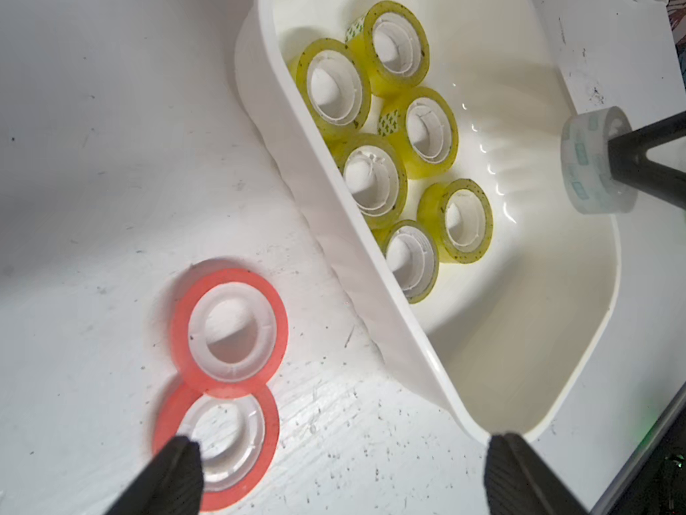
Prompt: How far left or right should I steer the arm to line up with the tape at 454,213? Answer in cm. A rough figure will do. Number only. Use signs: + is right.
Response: 7

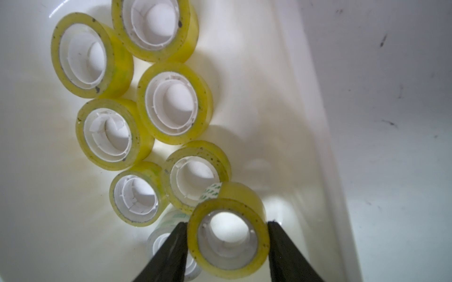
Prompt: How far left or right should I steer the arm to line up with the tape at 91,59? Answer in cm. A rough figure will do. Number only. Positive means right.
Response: -10

